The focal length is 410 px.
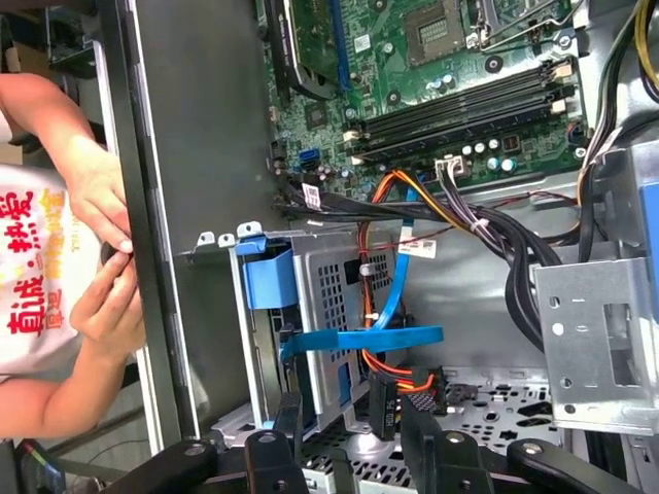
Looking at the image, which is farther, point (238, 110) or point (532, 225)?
point (238, 110)

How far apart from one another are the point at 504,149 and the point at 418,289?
12.7 centimetres

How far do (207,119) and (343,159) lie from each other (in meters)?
0.114

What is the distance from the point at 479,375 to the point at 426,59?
0.247m

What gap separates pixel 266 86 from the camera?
15.02 inches

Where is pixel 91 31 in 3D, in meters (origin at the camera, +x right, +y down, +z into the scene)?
(-0.309, -0.289, 0.529)

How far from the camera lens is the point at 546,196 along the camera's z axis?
0.275m

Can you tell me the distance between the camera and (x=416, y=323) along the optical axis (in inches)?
13.49

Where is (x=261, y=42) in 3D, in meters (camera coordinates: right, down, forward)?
(-0.062, -0.196, 0.382)

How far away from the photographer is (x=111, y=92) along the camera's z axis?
24.9cm

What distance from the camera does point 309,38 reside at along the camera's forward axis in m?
0.296

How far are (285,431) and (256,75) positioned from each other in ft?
1.100

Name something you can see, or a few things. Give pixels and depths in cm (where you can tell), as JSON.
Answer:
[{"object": "flat blue wire", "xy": [360, 341]}, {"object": "black plug", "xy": [384, 398], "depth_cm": 16.4}]

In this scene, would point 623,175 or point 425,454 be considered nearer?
point 425,454

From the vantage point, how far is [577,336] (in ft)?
0.476

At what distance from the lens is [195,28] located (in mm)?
299

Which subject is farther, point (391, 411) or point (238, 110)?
point (238, 110)

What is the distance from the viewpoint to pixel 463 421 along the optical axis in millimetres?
256
